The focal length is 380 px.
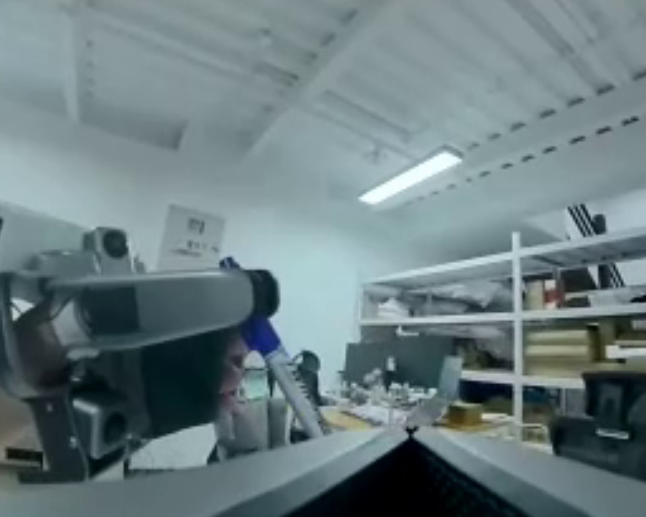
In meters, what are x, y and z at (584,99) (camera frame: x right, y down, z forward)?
(1.702, -1.084, 2.041)

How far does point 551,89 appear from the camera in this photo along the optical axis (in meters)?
2.029

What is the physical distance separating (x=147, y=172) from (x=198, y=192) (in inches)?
17.50

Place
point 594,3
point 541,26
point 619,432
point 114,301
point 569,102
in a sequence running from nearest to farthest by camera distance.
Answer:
point 114,301, point 619,432, point 594,3, point 541,26, point 569,102

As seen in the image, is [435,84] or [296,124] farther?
[296,124]

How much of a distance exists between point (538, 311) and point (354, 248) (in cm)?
214.3

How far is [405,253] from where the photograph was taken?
422.0 cm

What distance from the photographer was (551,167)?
8.841 ft

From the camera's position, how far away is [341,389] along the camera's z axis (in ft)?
10.352

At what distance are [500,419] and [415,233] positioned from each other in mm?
2412

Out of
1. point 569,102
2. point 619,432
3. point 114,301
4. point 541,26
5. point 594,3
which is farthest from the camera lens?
point 569,102

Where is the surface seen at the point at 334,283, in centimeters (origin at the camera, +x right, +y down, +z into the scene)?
(10.5, 24.4, 370.2)

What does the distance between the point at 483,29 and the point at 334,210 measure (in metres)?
2.341

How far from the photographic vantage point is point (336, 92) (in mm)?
2517

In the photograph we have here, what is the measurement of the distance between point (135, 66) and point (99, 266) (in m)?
2.913

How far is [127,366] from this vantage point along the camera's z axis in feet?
0.613

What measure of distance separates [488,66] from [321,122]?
134.0 cm

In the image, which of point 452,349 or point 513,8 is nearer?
point 513,8

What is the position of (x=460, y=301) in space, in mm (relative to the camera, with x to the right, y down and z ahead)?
(1553, 503, 4139)

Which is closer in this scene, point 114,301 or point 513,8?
point 114,301

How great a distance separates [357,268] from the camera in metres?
3.860

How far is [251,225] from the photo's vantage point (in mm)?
3334

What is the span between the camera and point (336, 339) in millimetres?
3623
